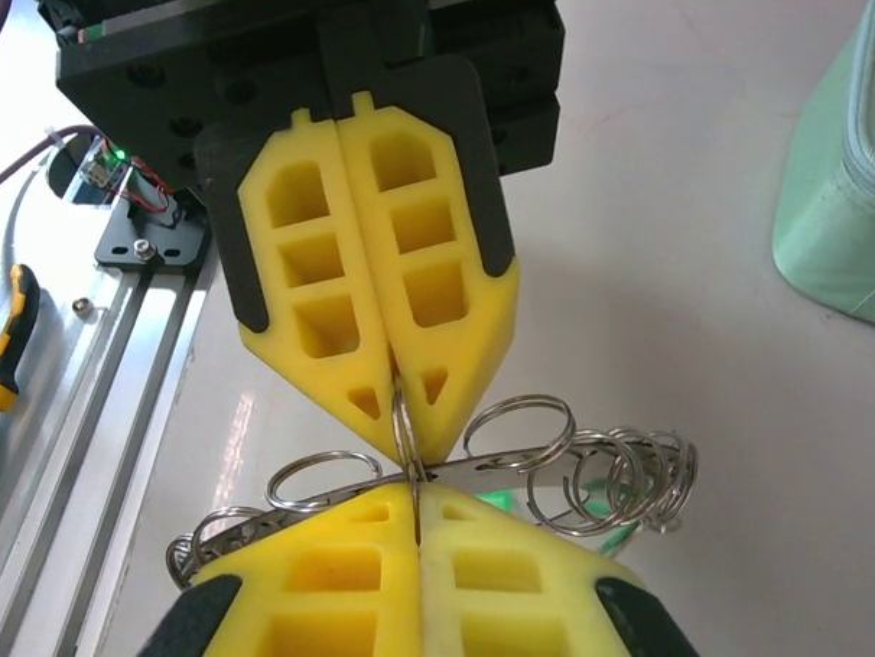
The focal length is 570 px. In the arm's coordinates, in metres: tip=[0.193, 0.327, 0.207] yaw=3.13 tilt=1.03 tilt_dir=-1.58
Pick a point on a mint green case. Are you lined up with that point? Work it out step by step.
Mint green case: at (825, 217)
Going straight down, the gripper lands at: (415, 610)
Offset right in the image: about 0.223 m
Offset up in the image: about 0.188 m
Image right, in the arm's axes = (cos(yaw), sin(yaw)) = (cos(3.13), sin(3.13)) = (-1.000, 0.012)
Image up, in the arm's axes = (-sin(yaw), cos(yaw)) = (-0.012, -1.000)
Move = offset right * image right + offset up * image up = 0.223 * (-1.000, 0.012) + 0.188 * (-0.012, -1.000) = (-0.225, -0.185) m
Target = tip + move = (0.193, 0.327) + (-0.225, -0.185) = (-0.032, 0.142) m
Length of the move = sqrt((-0.225)^2 + (-0.185)^2) = 0.291 m
Lined up (within 0.02 m)? 0.291 >= 0.02, so no
